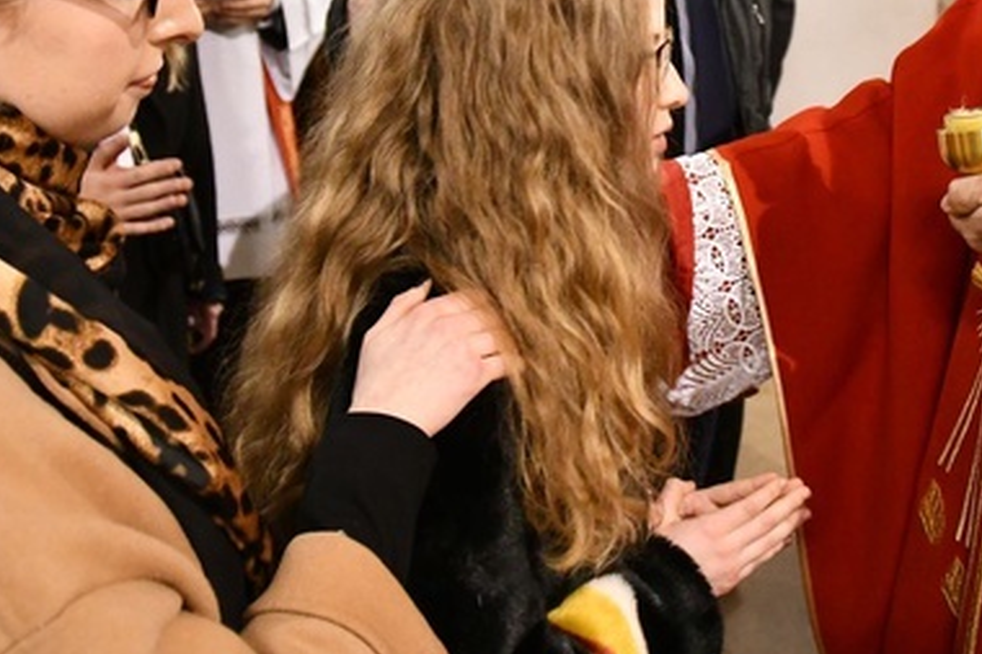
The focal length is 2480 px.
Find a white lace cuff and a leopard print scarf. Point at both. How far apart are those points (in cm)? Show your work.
White lace cuff: pixel (719, 301), depth ≈ 175.5 cm
Leopard print scarf: pixel (27, 272), depth ≈ 129.4 cm
Difference in the image plane ≈ 37.2 cm
Depth difference = 175.5 − 129.4 = 46.1 cm
Total distance = √(difference in the image plane² + depth difference²) = √(37.2² + 46.1²) = 59.2 cm
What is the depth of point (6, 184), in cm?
131.7
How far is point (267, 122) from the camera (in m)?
3.040
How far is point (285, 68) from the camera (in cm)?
304.7
